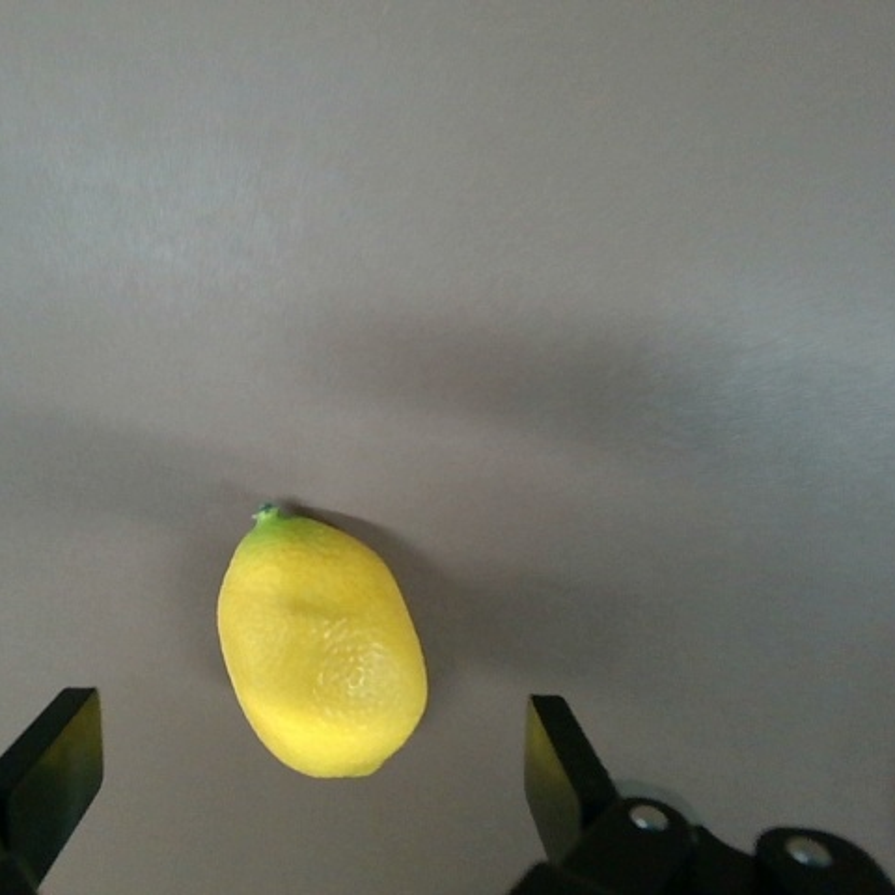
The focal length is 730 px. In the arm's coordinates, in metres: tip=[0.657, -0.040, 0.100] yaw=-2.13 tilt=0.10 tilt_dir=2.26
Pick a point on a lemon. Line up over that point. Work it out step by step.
Lemon: pixel (321, 647)
Going straight down, the gripper lands at: (330, 637)
Error right in the picture ≈ -0.003 m
Error up in the picture ≈ -0.003 m
Picture right, in the arm's axes = (cos(yaw), sin(yaw)) = (cos(-2.13), sin(-2.13)) = (-0.531, -0.848)
Picture up, in the arm's axes = (-sin(yaw), cos(yaw)) = (0.848, -0.531)
Move = error right × picture right + error up × picture up = -0.003 × (-0.531, -0.848) + (-0.003) × (0.848, -0.531) = (-0.001, 0.004) m
Goal = tip + move = (0.657, -0.040) + (-0.001, 0.004) = (0.656, -0.036) m
Length of the move = √((-0.001)² + 0.004²) = 0.004 m
Already lined up (within 0.02 m)? 0.004 < 0.02, so yes
